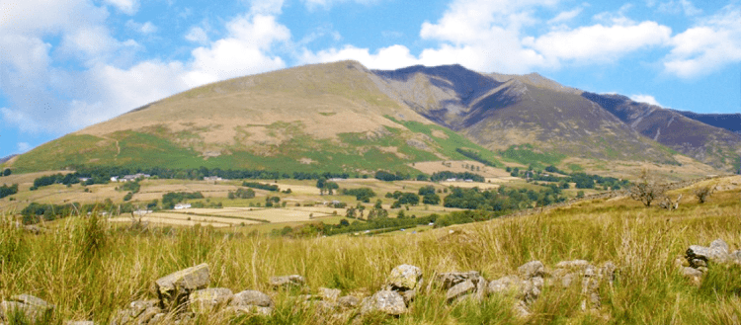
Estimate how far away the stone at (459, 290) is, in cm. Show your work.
Edges: (445, 296), (475, 283)
Actual size ≈ 39.7 cm
Apparent size = sqrt((475 - 445)^2 + (296 - 283)^2) = 33 px
Focal length ≈ 410 px
Depth = focal length * actual size / apparent size = 410 * 39.7 / 33 = 493.2 cm
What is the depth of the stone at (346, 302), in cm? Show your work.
Edges: (337, 301), (359, 301)
Actual size ≈ 26.8 cm
Apparent size = 359 - 337 = 22 px
Depth = focal length * actual size / apparent size = 410 * 26.8 / 22 = 499.5 cm
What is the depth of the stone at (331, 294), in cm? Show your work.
Edges: (318, 292), (340, 294)
Actual size ≈ 27.5 cm
Apparent size = sqrt((340 - 318)^2 + (294 - 292)^2) = 22 px
Depth = focal length * actual size / apparent size = 410 * 27.5 / 22 = 512.5 cm
